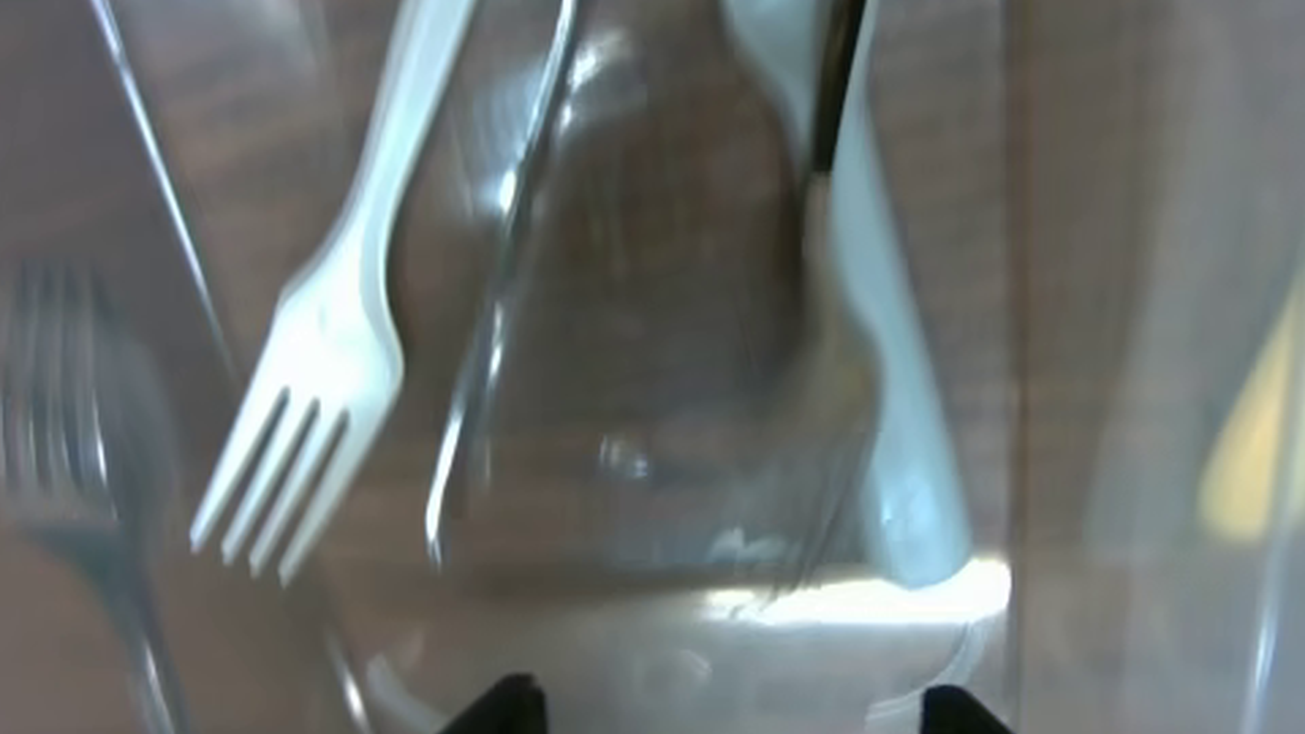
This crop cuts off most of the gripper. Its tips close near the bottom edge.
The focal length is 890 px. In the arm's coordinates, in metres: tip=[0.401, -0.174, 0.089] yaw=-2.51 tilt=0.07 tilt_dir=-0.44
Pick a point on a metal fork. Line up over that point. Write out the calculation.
Metal fork: pixel (77, 439)
Going straight down, the gripper lands at: (749, 390)
Gap right in the picture ≈ -0.149 m
Gap up in the picture ≈ -0.016 m
Picture right, in the arm's axes = (cos(yaw), sin(yaw)) = (cos(-2.51), sin(-2.51)) = (-0.807, -0.590)
Picture up, in the arm's axes = (-sin(yaw), cos(yaw)) = (0.590, -0.807)
Move = gap right * picture right + gap up * picture up = -0.149 * (-0.807, -0.590) + (-0.016) * (0.590, -0.807) = (0.111, 0.101) m
New position = tip + move = (0.401, -0.174) + (0.111, 0.101) = (0.512, -0.073) m
Distance to move = sqrt(0.111^2 + 0.101^2) = 0.150 m
Lined up before moving (within 0.02 m)? 0.150 >= 0.02, so no
